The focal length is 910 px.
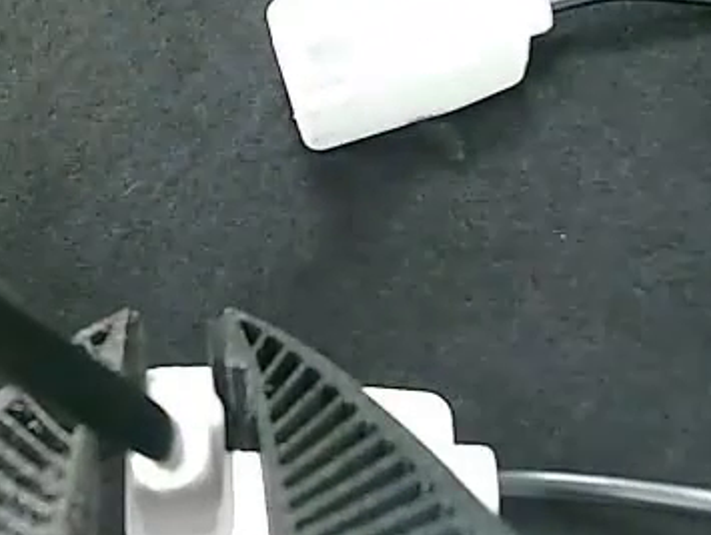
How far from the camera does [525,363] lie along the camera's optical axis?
0.18m

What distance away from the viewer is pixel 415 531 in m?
0.09

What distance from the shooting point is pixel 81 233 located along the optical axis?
7.62 inches

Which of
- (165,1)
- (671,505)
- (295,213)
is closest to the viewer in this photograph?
(671,505)

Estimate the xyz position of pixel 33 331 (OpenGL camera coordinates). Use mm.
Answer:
(-28, -6, -76)

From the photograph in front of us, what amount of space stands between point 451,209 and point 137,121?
2.90 inches

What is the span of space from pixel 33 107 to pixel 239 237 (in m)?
0.06

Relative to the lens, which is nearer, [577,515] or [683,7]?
[577,515]

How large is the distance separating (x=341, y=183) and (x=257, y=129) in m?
0.02

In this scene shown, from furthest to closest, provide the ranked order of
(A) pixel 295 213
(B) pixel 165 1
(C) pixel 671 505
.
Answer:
(B) pixel 165 1 > (A) pixel 295 213 > (C) pixel 671 505

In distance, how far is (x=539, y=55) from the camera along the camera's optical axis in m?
0.20

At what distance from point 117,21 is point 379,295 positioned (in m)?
0.10

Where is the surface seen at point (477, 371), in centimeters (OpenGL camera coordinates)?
(2.3, -2.0, -17.8)

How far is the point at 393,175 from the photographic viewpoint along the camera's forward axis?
0.19 meters

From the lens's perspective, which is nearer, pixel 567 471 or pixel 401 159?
pixel 567 471

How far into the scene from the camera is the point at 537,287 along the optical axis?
0.601ft

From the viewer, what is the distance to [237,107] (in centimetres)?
20.2

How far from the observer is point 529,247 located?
0.19m

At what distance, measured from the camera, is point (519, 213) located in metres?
0.19

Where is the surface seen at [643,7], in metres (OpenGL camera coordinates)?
(0.062, 0.057, -0.204)

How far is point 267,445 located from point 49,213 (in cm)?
11.2

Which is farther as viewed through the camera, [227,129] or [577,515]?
[227,129]
